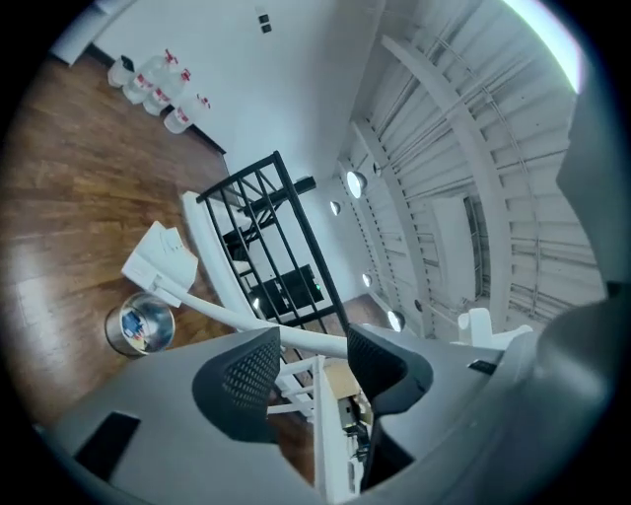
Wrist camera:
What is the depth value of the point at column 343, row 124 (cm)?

250 cm, roughly.

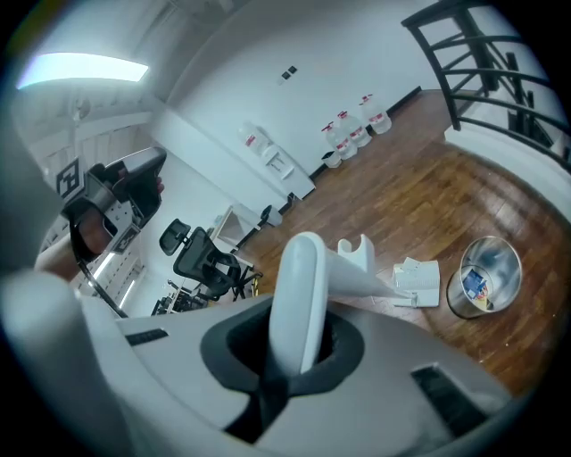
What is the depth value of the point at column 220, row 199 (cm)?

229 cm, roughly.

